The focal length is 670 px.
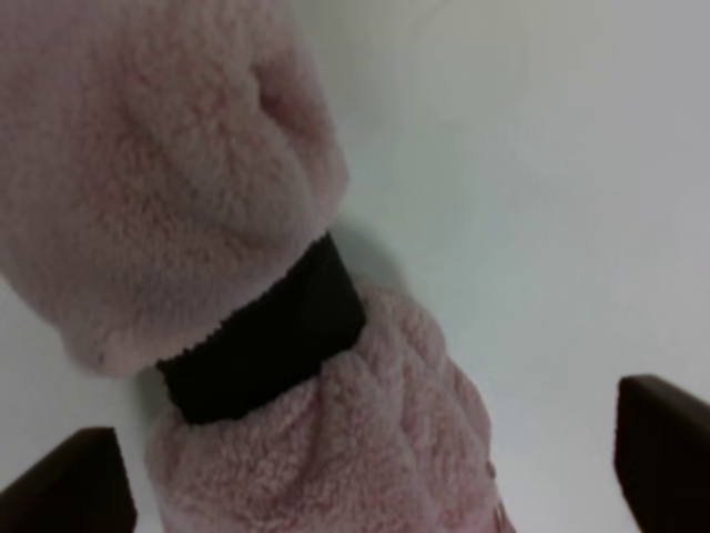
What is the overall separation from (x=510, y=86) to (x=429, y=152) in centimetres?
3.0

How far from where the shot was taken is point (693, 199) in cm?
21.7

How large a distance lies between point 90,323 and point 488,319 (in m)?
0.12

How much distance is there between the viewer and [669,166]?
213 mm

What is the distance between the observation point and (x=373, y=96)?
18.8 cm

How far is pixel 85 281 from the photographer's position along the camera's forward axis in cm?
13.0

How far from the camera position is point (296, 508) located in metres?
0.14

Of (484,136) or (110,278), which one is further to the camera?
(484,136)

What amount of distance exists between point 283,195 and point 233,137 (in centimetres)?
1.4

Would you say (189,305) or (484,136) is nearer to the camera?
(189,305)

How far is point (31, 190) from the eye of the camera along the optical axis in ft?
0.40

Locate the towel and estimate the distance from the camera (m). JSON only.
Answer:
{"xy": [178, 189], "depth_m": 0.117}

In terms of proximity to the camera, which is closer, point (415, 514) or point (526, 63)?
point (415, 514)

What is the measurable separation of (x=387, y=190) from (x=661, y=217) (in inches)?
3.57

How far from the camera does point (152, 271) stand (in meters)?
0.13

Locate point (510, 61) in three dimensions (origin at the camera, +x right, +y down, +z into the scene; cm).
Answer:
(4.3, -6.0, 19.4)

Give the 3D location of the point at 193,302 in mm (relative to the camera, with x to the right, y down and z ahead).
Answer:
(-33, 6, 132)

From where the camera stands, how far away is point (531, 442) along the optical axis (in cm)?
22.7
